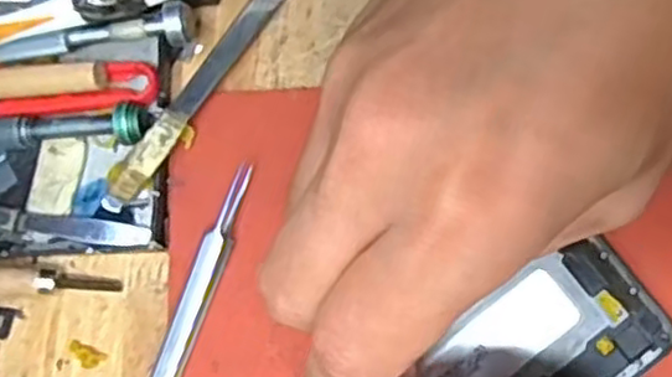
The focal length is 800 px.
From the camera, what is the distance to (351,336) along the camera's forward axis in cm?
16.9

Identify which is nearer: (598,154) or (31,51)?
(598,154)

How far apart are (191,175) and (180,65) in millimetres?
50

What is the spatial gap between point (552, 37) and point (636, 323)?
17.7cm

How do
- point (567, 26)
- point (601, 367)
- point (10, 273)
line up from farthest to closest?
point (10, 273) → point (601, 367) → point (567, 26)

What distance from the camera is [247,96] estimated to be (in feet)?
1.11

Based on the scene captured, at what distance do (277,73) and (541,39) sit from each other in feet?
0.67

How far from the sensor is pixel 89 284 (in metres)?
0.33

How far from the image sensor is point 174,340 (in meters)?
0.31

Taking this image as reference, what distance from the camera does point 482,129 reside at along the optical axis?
5.92 inches

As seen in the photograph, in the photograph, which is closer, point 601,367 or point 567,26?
point 567,26

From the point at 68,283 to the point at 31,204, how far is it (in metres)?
0.04

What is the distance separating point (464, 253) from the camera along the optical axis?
5.98 inches

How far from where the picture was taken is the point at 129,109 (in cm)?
32.8

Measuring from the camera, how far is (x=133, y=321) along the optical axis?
13.01 inches

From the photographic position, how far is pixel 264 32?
13.68 inches

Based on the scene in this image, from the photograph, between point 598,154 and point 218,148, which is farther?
point 218,148

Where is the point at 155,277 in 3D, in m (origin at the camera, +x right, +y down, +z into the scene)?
(-0.072, 0.036, 0.333)

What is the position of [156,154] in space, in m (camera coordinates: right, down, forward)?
(-0.069, -0.013, 0.322)

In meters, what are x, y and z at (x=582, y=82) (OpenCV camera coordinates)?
(0.047, -0.020, 0.150)

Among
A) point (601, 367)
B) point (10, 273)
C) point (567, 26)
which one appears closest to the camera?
point (567, 26)

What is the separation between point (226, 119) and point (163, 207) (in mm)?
44

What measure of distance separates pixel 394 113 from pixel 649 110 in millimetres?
51
